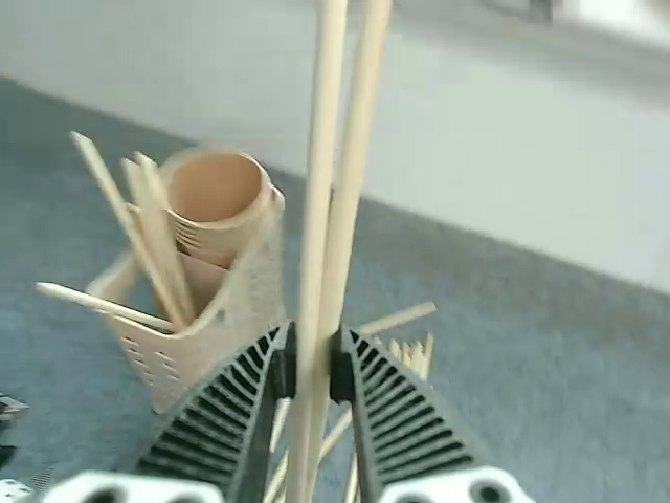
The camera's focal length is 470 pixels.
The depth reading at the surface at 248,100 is 571 millimetres.
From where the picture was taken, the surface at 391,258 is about 558 millimetres away.
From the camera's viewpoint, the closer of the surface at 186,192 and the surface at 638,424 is the surface at 186,192.
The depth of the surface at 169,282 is 336 millimetres.
